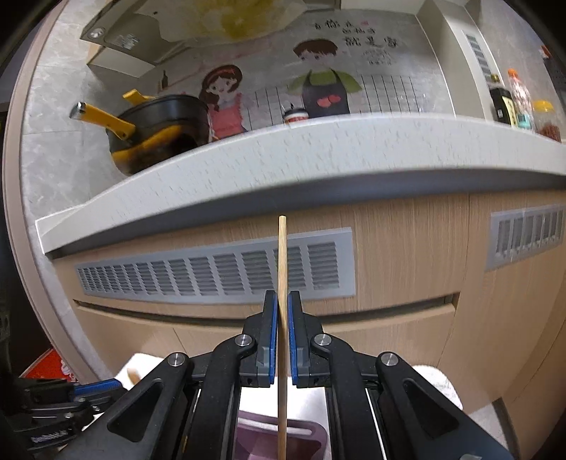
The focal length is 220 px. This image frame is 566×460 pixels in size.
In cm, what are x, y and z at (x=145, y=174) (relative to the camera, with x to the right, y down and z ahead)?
(-15.7, -7.6, 20.9)

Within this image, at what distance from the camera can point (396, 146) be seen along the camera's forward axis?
160 millimetres

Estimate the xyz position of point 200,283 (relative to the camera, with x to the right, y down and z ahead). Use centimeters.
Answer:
(-10.7, 5.7, 26.8)

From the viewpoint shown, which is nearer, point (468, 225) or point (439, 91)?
point (468, 225)

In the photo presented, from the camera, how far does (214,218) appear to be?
0.237 metres

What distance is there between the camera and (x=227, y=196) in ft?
0.672

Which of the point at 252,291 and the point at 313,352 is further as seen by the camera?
the point at 252,291

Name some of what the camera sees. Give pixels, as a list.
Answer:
- holder [308, 435]
- wooden chopstick [282, 255]

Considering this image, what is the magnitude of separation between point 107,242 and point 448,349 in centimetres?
59.2

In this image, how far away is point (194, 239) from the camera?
25.0 cm

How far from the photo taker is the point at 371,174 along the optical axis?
176 millimetres

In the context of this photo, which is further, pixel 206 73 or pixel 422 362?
pixel 206 73

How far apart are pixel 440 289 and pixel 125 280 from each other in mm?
476

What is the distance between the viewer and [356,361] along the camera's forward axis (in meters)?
0.067

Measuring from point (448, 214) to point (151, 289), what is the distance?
0.416 meters

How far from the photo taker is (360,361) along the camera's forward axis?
0.240 feet

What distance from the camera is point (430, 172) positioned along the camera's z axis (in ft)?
0.587

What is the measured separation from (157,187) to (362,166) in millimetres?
213
